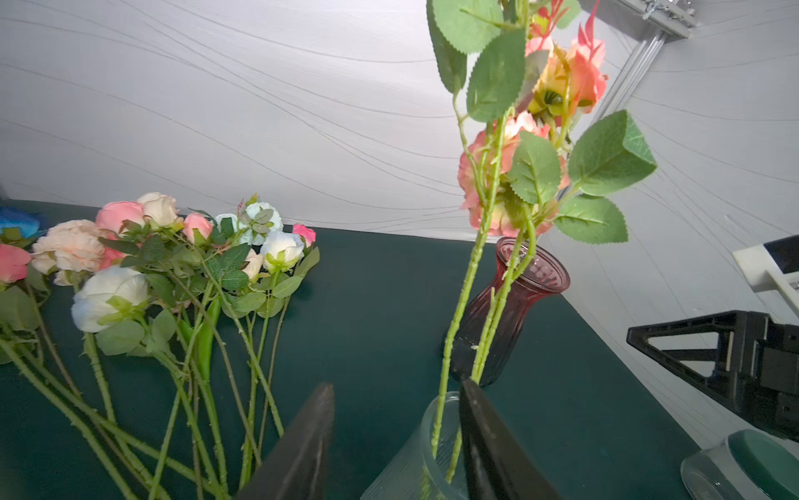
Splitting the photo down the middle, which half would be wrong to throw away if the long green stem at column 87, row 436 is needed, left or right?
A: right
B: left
B
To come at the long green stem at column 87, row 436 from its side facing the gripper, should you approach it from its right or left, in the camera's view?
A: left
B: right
B
